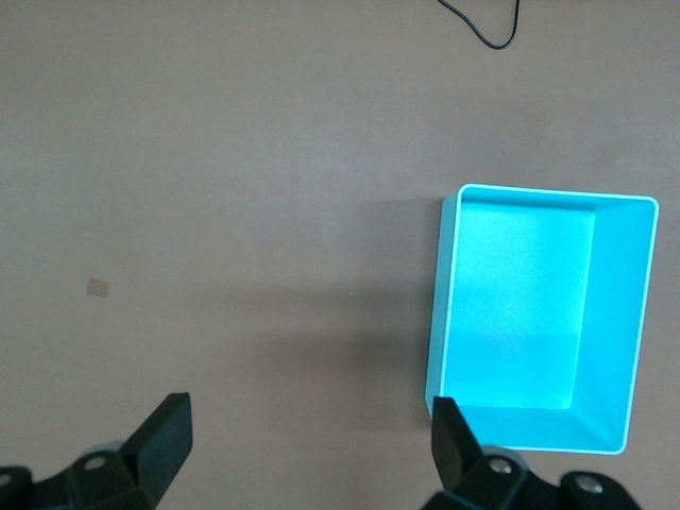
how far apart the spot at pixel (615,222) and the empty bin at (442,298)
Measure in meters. roughly 0.251 meters
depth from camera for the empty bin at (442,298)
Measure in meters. roughly 0.530 meters
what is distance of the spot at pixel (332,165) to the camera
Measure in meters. roughly 0.567 meters
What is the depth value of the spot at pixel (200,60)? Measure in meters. roughly 0.550 meters
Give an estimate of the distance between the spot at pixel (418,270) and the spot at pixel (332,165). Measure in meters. roughly 0.190 meters
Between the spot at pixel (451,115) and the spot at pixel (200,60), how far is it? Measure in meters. roughly 0.349 meters
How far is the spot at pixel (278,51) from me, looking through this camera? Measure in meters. roughly 0.552 meters
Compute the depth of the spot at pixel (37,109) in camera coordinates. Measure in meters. roughly 0.550 meters
